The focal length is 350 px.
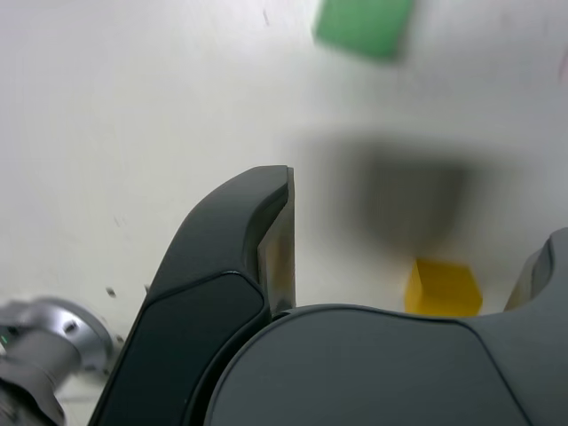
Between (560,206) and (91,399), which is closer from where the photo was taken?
(560,206)

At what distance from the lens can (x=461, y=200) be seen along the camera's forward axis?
234 mm

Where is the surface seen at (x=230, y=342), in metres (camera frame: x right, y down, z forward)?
(-0.009, 0.024, 0.064)

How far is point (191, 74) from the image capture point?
0.227 metres

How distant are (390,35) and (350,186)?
9.8cm

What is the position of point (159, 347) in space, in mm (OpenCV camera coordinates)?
(-23, 25, 64)

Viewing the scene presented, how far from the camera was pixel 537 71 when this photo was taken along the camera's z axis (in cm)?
19.0

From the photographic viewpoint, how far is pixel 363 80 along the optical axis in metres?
0.209

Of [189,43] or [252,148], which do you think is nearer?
[189,43]

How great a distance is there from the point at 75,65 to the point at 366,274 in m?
0.265

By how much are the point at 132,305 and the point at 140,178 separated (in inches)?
5.85

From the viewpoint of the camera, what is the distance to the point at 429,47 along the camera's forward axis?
194 mm

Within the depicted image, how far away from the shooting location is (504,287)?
262 mm

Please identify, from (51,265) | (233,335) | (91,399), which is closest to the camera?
(233,335)

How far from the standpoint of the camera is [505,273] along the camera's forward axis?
25.6 cm

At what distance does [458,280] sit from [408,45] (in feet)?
0.524

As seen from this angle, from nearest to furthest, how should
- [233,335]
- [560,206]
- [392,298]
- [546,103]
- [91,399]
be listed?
[233,335]
[546,103]
[560,206]
[392,298]
[91,399]

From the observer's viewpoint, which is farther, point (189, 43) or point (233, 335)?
point (189, 43)

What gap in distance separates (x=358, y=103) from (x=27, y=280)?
1.224 feet

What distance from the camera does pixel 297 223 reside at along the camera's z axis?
0.878ft

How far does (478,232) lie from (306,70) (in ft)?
0.538

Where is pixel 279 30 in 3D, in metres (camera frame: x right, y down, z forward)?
(-0.001, -0.108, 0.204)

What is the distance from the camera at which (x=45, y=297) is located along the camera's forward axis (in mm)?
361
